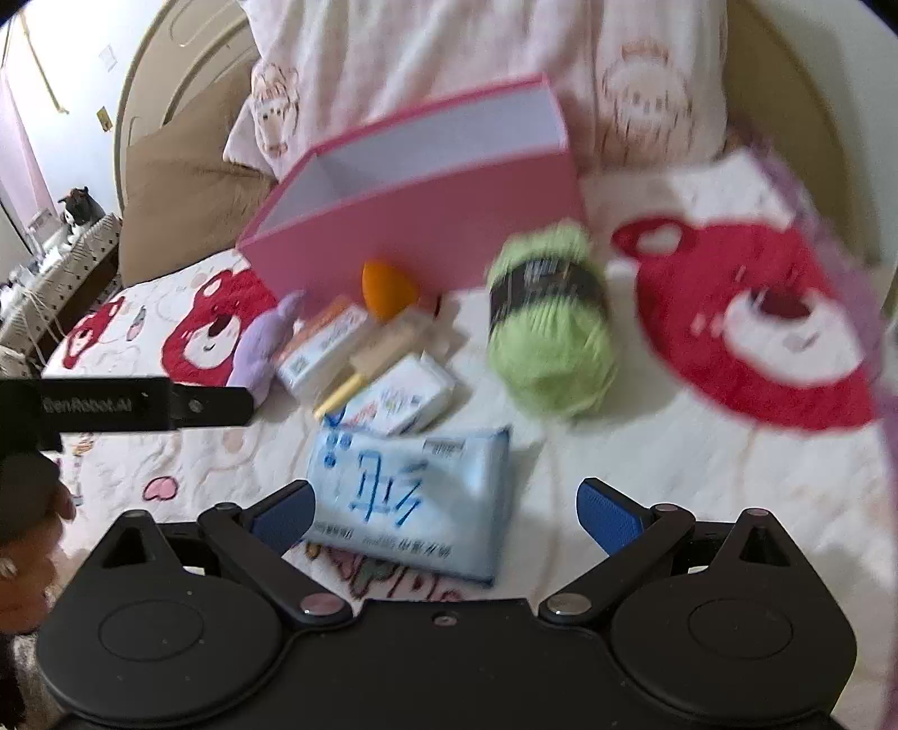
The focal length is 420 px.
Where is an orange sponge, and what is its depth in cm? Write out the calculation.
Location: (386, 286)
Endpoints: (364, 299), (404, 273)
Size in the image = sqrt((404 - 364)^2 + (299 - 273)^2) = 48 px
Actual size ≈ 3.6 cm
Distance = focal length * actual size / size in the image = 420 * 3.6 / 48 = 31.5 cm
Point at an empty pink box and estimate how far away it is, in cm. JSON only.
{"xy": [438, 213], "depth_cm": 26.7}
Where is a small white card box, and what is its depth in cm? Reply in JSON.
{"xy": [407, 395], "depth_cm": 26.3}
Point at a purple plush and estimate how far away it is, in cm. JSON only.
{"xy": [261, 351], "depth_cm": 32.6}
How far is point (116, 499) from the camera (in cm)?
31.9
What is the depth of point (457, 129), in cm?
38.6
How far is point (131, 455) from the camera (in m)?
0.358
